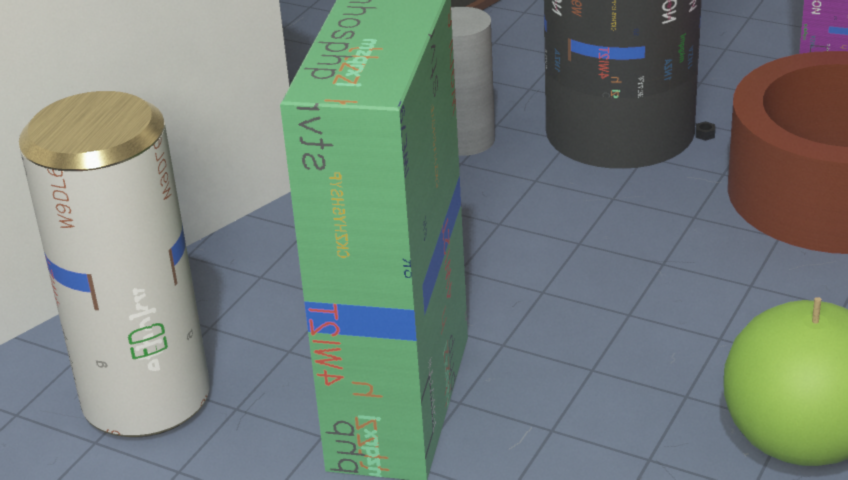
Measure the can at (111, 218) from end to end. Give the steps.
Actual size ~ 13.9 cm
Edges: (82, 93), (162, 432)
Size in the image = sqrt((162 - 82)**2 + (432 - 93)**2) = 348 px
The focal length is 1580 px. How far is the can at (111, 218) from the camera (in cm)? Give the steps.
Distance = focal length * actual size / size in the image = 1580 * 13.9 / 348 = 63.1 cm
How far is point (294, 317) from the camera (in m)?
0.693
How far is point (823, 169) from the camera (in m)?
0.687
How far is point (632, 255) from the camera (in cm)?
71.7
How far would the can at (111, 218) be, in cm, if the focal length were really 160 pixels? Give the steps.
Distance = focal length * actual size / size in the image = 160 * 13.9 / 348 = 6.4 cm
